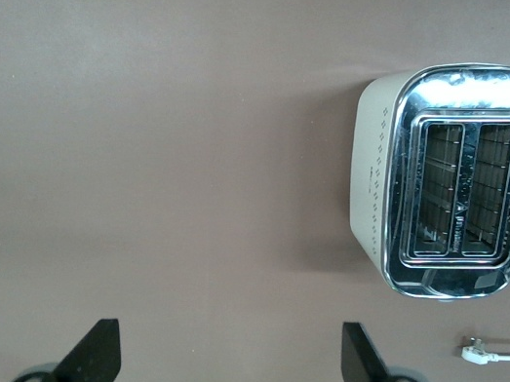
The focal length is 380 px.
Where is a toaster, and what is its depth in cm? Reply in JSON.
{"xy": [448, 134], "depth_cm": 39.4}
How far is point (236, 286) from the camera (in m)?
0.61
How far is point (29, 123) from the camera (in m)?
0.55
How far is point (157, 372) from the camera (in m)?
0.64
